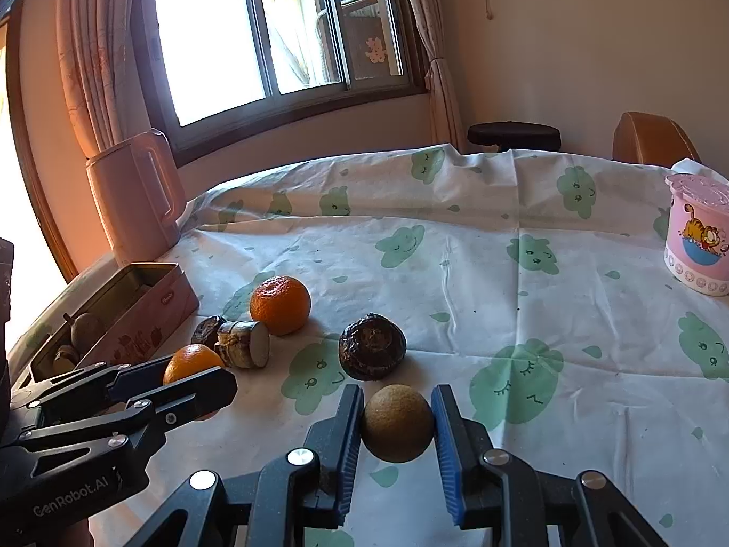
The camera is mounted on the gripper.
Turn the picture a quarter turn counterclockwise: would the orange at (x=279, y=303) be above or below the round brown-green fruit at (x=397, y=424)?
Answer:
Below
If something is placed just right of the round brown-green fruit at (x=397, y=424) in the picture, is it on the side of the round brown-green fruit at (x=397, y=424) that faces the orange at (x=279, y=303)?
Answer:
No
In a depth map coloured red for near and blue for far, would the dark fruit at (x=374, y=345) be redder than the round brown-green fruit at (x=397, y=424)?
Answer:
No
